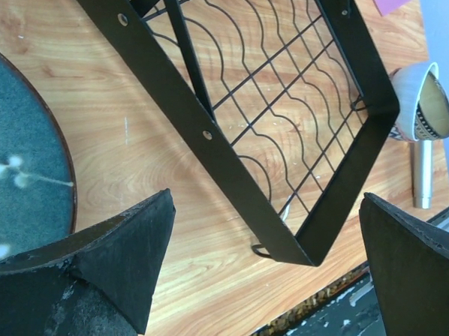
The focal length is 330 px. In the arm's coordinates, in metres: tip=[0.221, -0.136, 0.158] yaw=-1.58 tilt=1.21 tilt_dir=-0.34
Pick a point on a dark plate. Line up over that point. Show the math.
Dark plate: pixel (10, 176)
Going straight down, the gripper lands at: (141, 207)
Error right in the image ≈ -0.089 m
Error up in the image ≈ 0.010 m
Image right, in the arm's axes = (cos(yaw), sin(yaw)) = (cos(-1.58), sin(-1.58)) = (-0.009, -1.000)
Image up, in the arm's axes = (-sin(yaw), cos(yaw)) = (1.000, -0.009)
Move = error right * image right + error up * image up = -0.089 * (-0.009, -1.000) + 0.010 * (1.000, -0.009) = (0.011, 0.089) m
New position = tip + move = (0.221, -0.136) + (0.011, 0.089) = (0.232, -0.047) m
Distance to move = sqrt(0.011^2 + 0.089^2) = 0.090 m
Lined up already (within 0.02 m)? 0.090 >= 0.02, so no
